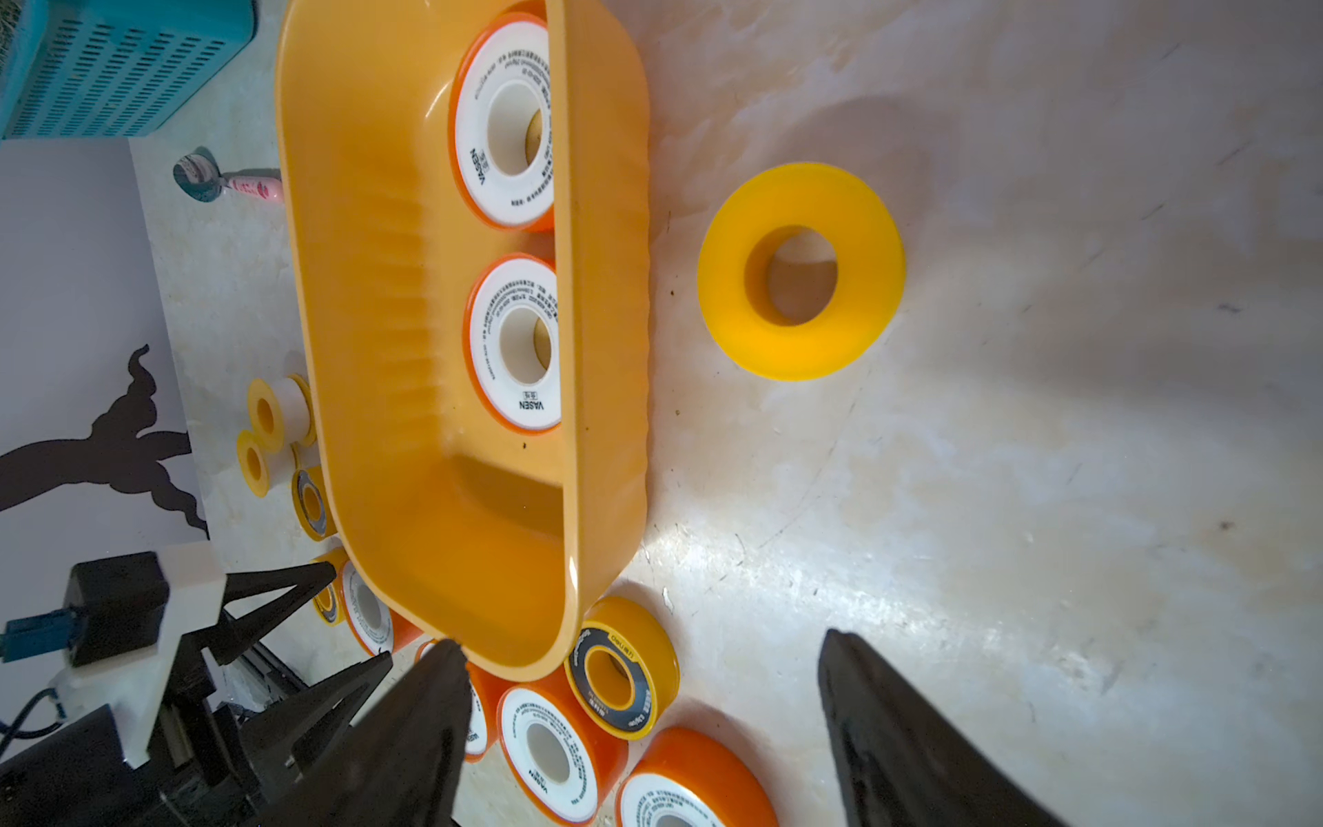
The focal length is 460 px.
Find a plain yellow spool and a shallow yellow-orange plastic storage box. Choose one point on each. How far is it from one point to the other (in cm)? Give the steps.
Plain yellow spool: at (792, 199), depth: about 13.2 cm
Shallow yellow-orange plastic storage box: at (489, 521), depth: about 26.2 cm
Difference across the image: about 17.6 cm
Depth difference = 26.2 - 13.2 = 13.0 cm
Total distance = sqrt(difference across the image^2 + depth difference^2) = sqrt(17.6^2 + 13.0^2) = 21.9 cm
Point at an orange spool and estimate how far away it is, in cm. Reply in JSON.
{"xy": [691, 785], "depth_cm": 19.5}
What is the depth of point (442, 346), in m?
0.266
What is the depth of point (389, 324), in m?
0.254
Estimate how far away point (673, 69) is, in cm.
17.0
